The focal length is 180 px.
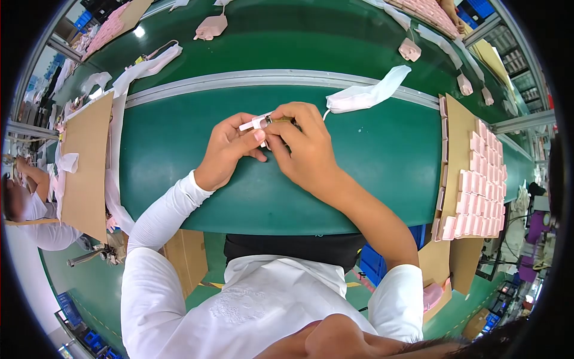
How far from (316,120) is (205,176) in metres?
0.182

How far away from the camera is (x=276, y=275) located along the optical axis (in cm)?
36.6

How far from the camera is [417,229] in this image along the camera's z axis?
1.874 ft

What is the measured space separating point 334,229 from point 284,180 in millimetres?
140

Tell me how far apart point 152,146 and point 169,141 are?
50mm

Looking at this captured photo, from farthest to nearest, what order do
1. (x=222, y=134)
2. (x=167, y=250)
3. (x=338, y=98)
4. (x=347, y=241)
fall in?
1. (x=167, y=250)
2. (x=347, y=241)
3. (x=338, y=98)
4. (x=222, y=134)

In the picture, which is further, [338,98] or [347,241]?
[347,241]

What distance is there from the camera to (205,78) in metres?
0.345

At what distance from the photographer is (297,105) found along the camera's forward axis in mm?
230

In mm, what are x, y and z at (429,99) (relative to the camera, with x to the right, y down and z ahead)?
(401, -221, 347)

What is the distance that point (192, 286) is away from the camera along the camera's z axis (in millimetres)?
816

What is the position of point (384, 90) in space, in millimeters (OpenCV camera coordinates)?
(210, -184, 305)

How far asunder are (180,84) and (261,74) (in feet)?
0.646

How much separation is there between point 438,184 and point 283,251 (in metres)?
0.463

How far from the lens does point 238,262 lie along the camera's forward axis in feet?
1.584

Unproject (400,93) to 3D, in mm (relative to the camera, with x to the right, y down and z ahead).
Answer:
(289, -211, 346)

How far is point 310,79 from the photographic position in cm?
34.2

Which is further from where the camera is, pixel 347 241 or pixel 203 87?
pixel 347 241

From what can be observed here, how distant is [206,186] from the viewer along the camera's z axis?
269 mm

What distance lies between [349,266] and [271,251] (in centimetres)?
25.0

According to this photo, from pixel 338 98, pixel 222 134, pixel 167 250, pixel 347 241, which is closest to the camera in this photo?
pixel 222 134

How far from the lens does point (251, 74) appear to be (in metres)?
0.337
